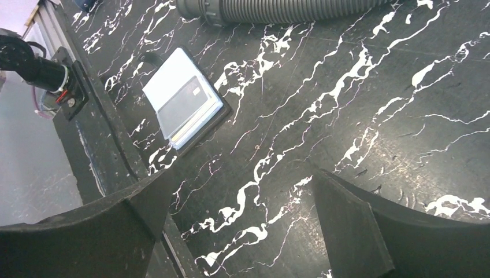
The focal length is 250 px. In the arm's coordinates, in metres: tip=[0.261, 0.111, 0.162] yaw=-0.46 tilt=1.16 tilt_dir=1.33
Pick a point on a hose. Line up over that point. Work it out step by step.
Hose: pixel (288, 13)
Going straight down, the gripper lands at: (301, 186)
Gap right in the image ≈ 0.005 m (measured parallel to the ground, though from here the point appears left of the landing spot)
Gap up in the image ≈ 0.202 m
Image right, in the arm's axes = (cos(yaw), sin(yaw)) = (cos(-0.46), sin(-0.46)) = (0.896, -0.444)
Image up, in the arm's axes = (-sin(yaw), cos(yaw)) = (0.444, 0.896)
Move = gap right * image right + gap up * image up = 0.005 * (0.896, -0.444) + 0.202 * (0.444, 0.896) = (0.094, 0.179) m
New position = tip + move = (0.261, 0.111) + (0.094, 0.179) = (0.355, 0.290) m
Distance to move = sqrt(0.094^2 + 0.179^2) = 0.202 m
Lined up already (within 0.02 m)? 0.202 >= 0.02, so no
